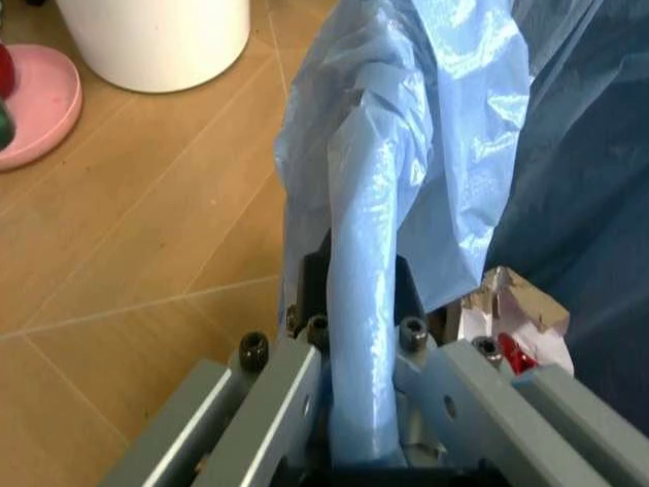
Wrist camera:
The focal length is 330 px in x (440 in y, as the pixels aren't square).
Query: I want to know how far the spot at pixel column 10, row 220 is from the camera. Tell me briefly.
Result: About 468 millimetres from the camera.
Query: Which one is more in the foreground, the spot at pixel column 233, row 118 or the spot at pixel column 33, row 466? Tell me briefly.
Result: the spot at pixel column 33, row 466
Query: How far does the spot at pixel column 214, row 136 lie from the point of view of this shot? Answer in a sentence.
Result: It's about 581 millimetres away.
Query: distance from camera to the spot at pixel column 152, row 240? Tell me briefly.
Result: Somewhere near 484 millimetres.
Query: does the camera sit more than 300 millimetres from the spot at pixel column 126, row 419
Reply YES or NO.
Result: YES
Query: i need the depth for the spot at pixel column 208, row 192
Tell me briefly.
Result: Close to 532 millimetres.
